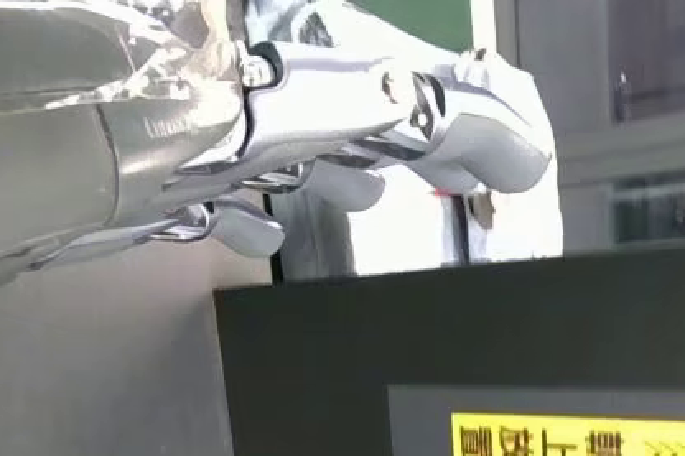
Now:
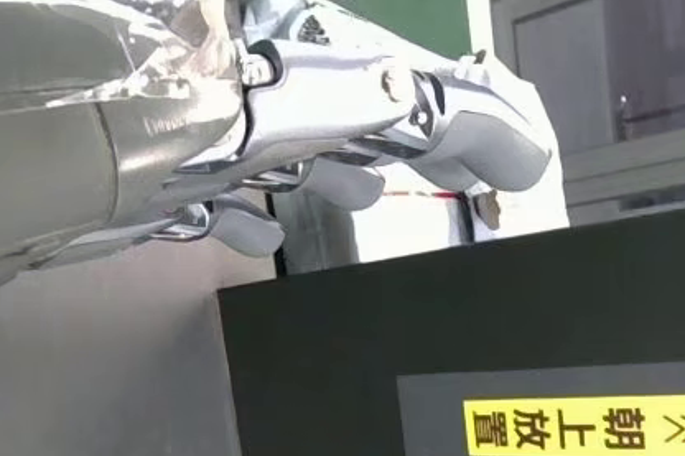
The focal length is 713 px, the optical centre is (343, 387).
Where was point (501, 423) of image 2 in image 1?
[487, 438]
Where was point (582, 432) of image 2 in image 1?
[564, 451]
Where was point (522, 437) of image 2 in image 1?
[507, 452]
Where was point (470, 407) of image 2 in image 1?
[457, 420]
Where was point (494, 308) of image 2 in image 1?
[485, 328]
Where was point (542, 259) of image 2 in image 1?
[535, 285]
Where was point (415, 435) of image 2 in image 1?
[403, 444]
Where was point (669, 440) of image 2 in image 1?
out of view
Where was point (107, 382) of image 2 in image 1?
[105, 385]
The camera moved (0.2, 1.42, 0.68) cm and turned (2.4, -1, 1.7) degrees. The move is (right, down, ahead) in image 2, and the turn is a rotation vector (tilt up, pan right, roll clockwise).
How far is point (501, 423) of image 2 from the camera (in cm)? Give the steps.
Same point in image 1: (487, 438)
Lens distortion: small
With the camera's turn undone = (487, 438) rotated by (-2.4, 1, -1.7) degrees = (502, 464)
Shift in y = 464 - 423 = 41 px
Pixels from centre = 464 - 387 = 77 px
Depth = (focal length * move down - pixels from centre * move ahead) / shift = (713 * 1.42 - 77 * 0.68) / 41 = (1012.46 - 52.36) / 41 = 960.1 / 41 = 23.4 cm
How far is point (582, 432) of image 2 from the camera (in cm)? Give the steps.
Same point in image 1: (564, 451)
Lens distortion: small
With the camera's turn undone = (564, 451) rotated by (-2.4, 1, -1.7) degrees = (581, 475)
Shift in y = 475 - 432 = 43 px
Pixels from centre = 475 - 387 = 88 px
Depth = (focal length * move down - pixels from centre * move ahead) / shift = (713 * 1.42 - 88 * 0.68) / 43 = (1012.46 - 59.84) / 43 = 952.62 / 43 = 22.2 cm
